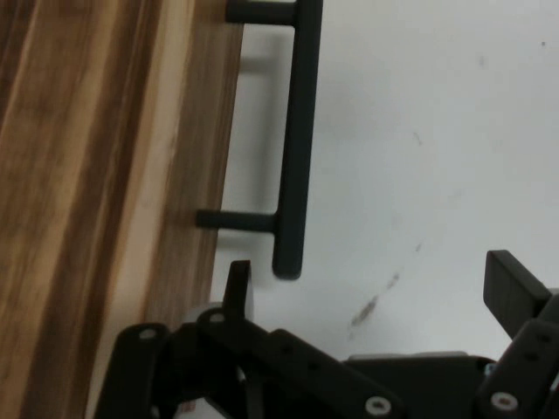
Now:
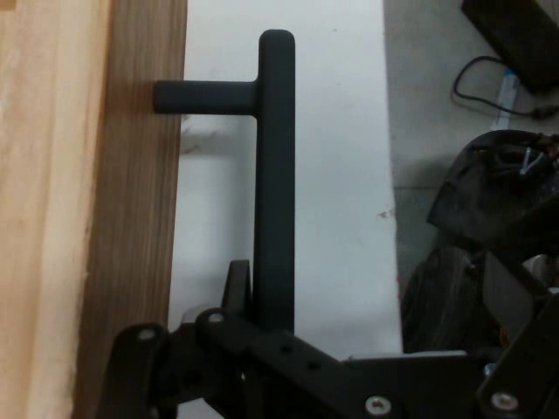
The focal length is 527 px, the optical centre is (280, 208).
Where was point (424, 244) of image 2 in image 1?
out of view
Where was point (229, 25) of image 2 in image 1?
out of view
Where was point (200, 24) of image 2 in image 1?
out of view
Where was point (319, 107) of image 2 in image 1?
out of view
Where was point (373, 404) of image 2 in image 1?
on the gripper
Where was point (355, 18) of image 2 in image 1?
out of view
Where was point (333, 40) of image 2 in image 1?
out of view
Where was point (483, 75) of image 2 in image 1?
out of view
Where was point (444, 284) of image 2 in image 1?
out of view
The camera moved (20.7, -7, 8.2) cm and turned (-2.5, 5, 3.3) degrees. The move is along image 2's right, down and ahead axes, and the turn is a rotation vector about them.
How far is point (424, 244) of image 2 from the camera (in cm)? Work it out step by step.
Match in image 1: out of view, so can't triangulate
Depth by eye ≈ 79.4 cm
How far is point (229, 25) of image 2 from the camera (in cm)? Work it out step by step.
Match in image 1: out of view, so can't triangulate
Depth by eye ≈ 28.6 cm
